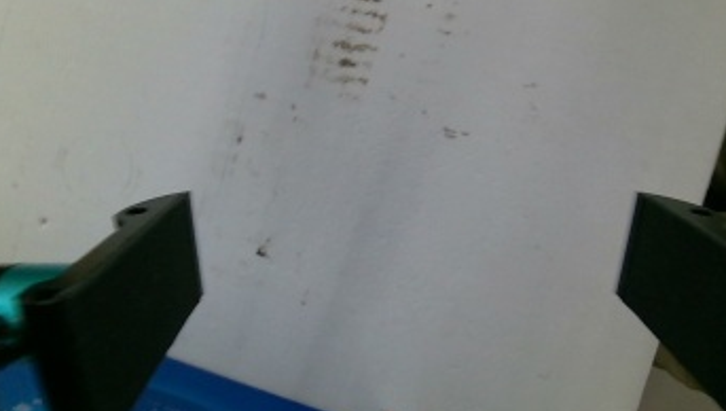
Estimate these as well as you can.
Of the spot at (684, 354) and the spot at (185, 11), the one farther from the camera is the spot at (185, 11).
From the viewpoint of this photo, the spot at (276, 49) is 11.9 inches away.
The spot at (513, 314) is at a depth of 11.4 inches.
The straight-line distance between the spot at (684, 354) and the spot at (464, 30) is 9.9 inches.
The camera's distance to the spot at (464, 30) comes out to 11.5 inches.
